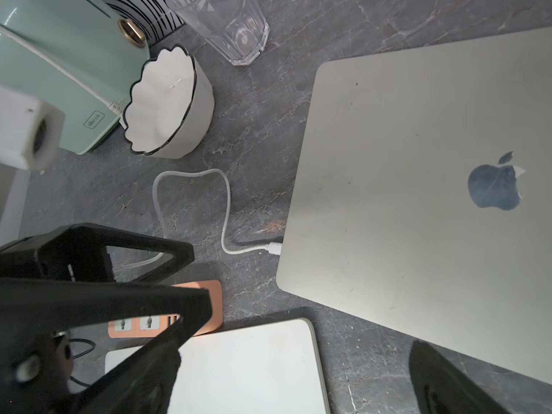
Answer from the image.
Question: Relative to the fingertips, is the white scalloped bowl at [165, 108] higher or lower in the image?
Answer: higher

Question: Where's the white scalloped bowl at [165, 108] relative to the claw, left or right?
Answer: left

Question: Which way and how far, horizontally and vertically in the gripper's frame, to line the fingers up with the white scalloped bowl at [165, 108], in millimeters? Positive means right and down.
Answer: [-197, -60]

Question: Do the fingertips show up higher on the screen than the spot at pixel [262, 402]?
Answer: yes

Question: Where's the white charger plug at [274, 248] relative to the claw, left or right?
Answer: left

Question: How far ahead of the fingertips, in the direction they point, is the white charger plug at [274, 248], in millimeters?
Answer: 136

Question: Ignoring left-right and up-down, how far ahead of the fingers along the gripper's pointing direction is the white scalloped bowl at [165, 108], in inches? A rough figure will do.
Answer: 13

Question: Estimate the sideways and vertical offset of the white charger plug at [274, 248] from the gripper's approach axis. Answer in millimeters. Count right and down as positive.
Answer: [-22, 45]

